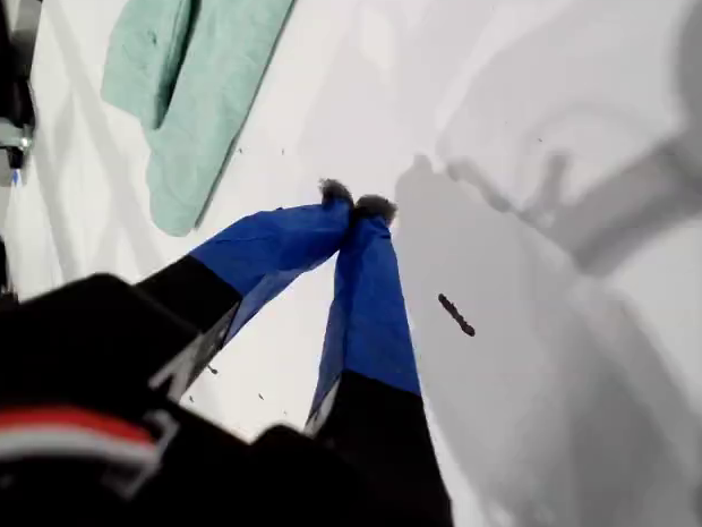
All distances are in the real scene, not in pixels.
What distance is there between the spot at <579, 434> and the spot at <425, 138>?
10 cm
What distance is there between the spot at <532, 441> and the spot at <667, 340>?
5 cm
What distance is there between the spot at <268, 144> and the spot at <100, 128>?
26 cm
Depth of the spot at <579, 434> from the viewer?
16 cm
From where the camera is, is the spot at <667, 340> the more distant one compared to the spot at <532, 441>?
No
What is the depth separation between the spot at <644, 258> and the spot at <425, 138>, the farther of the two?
5 cm
